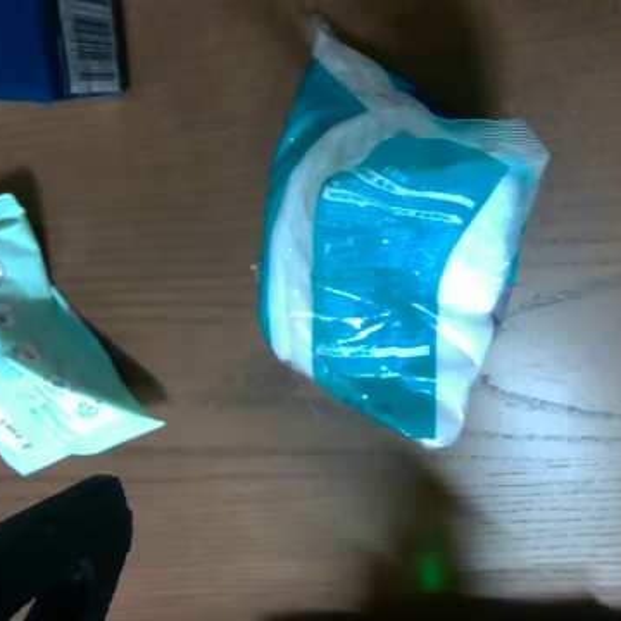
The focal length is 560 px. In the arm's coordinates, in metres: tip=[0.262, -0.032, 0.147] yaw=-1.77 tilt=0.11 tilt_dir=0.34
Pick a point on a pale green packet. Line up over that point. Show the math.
Pale green packet: at (0, 337)
Going straight down, the gripper lands at: (408, 289)
Offset right in the picture ≈ -0.173 m
Offset up in the picture ≈ -0.030 m
Picture right, in the arm's axes = (cos(yaw), sin(yaw)) = (cos(-1.77), sin(-1.77)) = (-0.198, -0.980)
Picture up, in the arm's axes = (-sin(yaw), cos(yaw)) = (0.980, -0.198)
Move = offset right * picture right + offset up * picture up = -0.173 * (-0.198, -0.980) + (-0.030) * (0.980, -0.198) = (0.005, 0.175) m
Goal = tip + move = (0.262, -0.032) + (0.005, 0.175) = (0.267, 0.143) m
Distance to move = sqrt(0.005^2 + 0.175^2) = 0.175 m
Lined up before moving (within 0.02 m)? 0.175 >= 0.02, so no
